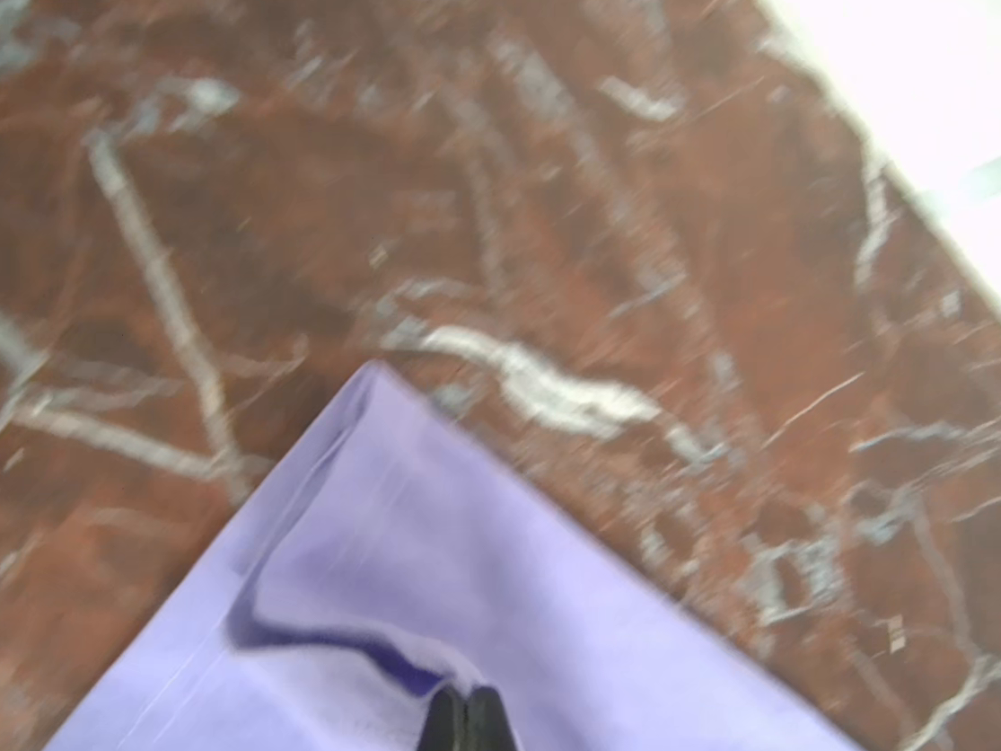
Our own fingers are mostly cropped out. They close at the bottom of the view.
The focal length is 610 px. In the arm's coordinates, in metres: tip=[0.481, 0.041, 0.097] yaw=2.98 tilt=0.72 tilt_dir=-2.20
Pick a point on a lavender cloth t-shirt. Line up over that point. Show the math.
Lavender cloth t-shirt: at (394, 572)
Going straight down, the gripper lands at: (354, 623)
Offset right in the picture ≈ 0.011 m
Offset up in the picture ≈ 0.012 m
Picture right, in the arm's axes = (cos(yaw), sin(yaw)) = (cos(2.98), sin(2.98)) = (-0.987, 0.161)
Picture up, in the arm's axes = (-sin(yaw), cos(yaw)) = (-0.161, -0.987)
Move = offset right × picture right + offset up × picture up = 0.011 × (-0.987, 0.161) + 0.012 × (-0.161, -0.987) = (-0.013, -0.010) m
Goal = tip + move = (0.481, 0.041) + (-0.013, -0.010) = (0.468, 0.031) m
Length of the move = √((-0.013)² + (-0.010)²) = 0.016 m
Lined up to begin with (within 0.02 m)? 0.016 < 0.02, so yes
